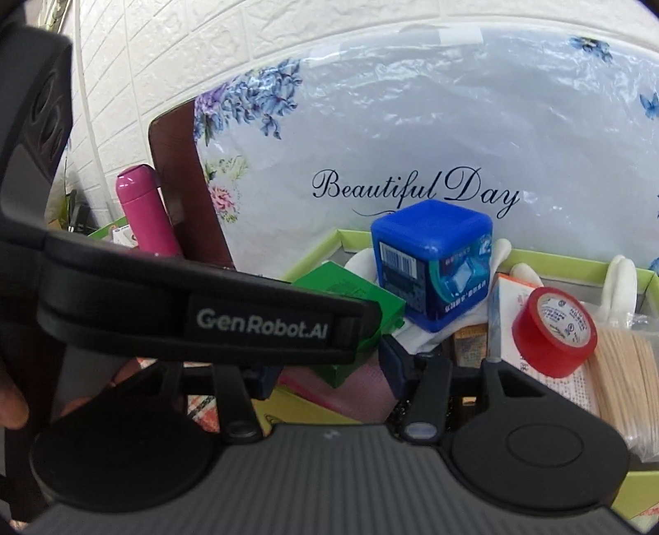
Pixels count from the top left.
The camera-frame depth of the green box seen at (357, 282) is 175 mm.
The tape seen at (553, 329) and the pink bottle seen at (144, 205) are 475 mm apart.
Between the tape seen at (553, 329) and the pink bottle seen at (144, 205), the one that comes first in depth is the tape.
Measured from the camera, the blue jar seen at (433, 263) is 140 mm away.
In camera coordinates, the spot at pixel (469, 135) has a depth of 178 mm.
